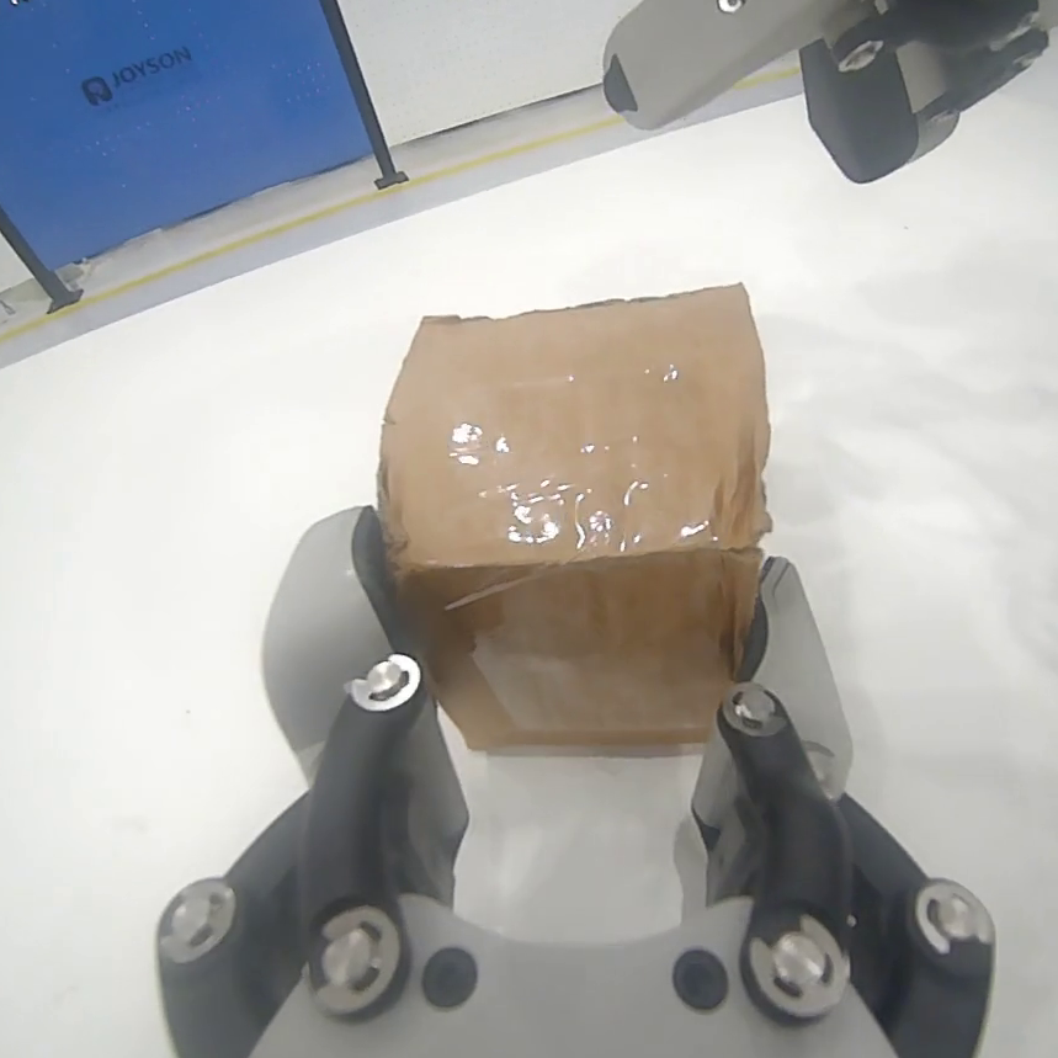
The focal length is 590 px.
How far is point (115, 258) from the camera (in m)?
2.433
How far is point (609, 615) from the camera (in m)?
0.106
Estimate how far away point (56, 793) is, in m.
0.174
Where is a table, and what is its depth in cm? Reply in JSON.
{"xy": [1049, 538], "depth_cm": 17.4}
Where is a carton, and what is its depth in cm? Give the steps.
Position in the image: (575, 462)
Edges: (384, 542), (768, 511)
Span in pixels = sqrt((768 - 384)^2 + (542 - 511)^2) = 385 px
True span ≈ 6.8 cm
Distance from the camera = focal length * true span / span in pixels = 590 * 6.8 / 385 = 10.4 cm
